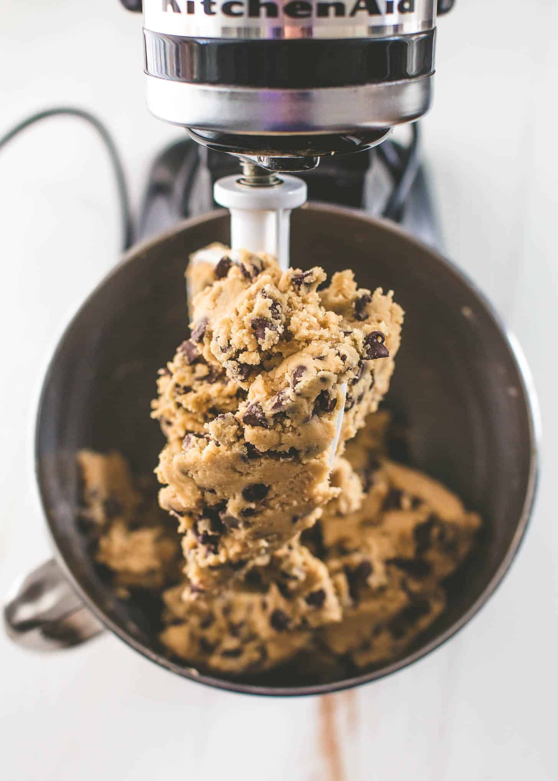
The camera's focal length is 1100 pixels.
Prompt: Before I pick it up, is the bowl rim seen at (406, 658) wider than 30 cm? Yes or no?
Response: No.

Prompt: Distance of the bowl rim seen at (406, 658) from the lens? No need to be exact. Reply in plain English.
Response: Close to 44 cm.

